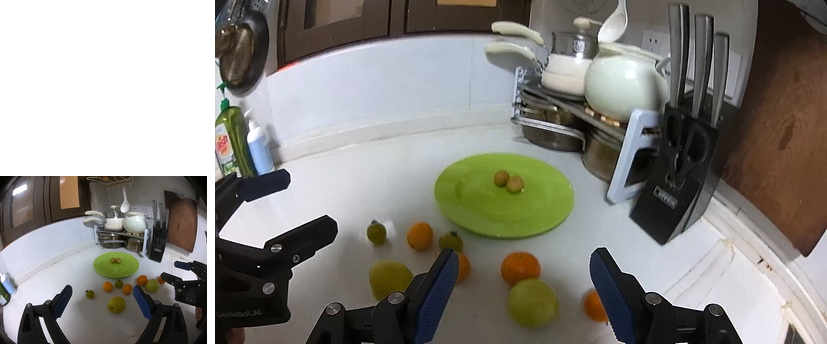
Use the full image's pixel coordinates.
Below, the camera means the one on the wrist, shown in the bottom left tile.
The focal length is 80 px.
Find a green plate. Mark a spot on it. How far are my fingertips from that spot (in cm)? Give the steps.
Where the fingertips would meet: at (102, 284), depth ≈ 13.1 cm
Green plate: at (124, 270), depth ≈ 34.4 cm
Ahead = object depth - fingertip depth = 34.4 - 13.1 = 21.3 cm
Right of the fingertips ≈ 9.7 cm
Down from the fingertips ≈ -0.4 cm
Distance = √(ahead² + right² + down²) = √(21.3² + 9.7² + (-0.4)²) = 23.4 cm
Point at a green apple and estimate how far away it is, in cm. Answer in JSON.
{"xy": [152, 286], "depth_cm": 21.3}
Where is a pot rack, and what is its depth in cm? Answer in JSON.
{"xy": [134, 236], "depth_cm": 39.9}
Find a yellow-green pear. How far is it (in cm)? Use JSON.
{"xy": [116, 304], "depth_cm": 17.4}
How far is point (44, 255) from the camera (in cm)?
39.5
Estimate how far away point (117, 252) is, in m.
0.467
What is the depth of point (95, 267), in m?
0.358
